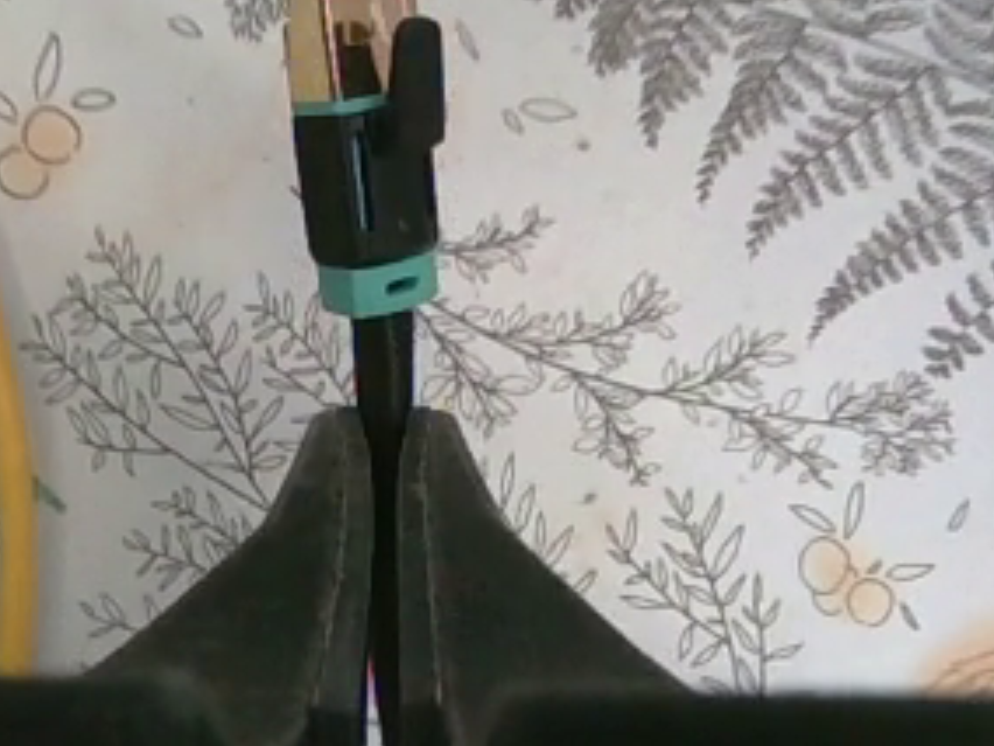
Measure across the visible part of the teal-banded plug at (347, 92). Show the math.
Actual span ≈ 1.5 cm
Opposite edges: (293, 97), (443, 84)
Span in the image = √((443 − 293)² + (97 − 84)²) = 151 px
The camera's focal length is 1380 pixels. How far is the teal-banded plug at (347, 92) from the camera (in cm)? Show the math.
Distance = focal length × actual span / span in the image = 1380 × 1.5 / 151 = 13.7 cm
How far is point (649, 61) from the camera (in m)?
0.234
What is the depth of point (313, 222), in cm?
14.0
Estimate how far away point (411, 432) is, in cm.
13.5
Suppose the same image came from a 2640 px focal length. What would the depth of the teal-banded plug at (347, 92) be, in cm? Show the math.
Distance = focal length × actual span / span in the image = 2640 × 1.5 / 151 = 26.2 cm
